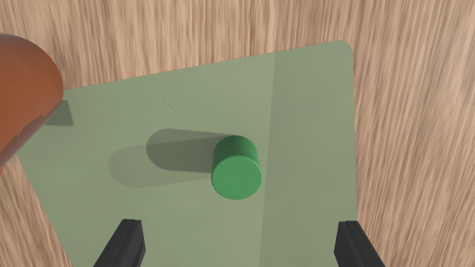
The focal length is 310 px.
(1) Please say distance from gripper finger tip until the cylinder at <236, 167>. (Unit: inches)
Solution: About 2.7 inches.
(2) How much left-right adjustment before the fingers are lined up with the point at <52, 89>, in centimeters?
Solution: 11.0 centimeters to the left.
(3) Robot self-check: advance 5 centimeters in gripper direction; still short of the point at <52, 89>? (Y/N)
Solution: Y.
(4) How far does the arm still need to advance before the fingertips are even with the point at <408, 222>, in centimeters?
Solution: About 10.5 centimeters.
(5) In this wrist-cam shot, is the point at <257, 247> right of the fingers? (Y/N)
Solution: Y.
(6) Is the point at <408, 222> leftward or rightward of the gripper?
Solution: Right.
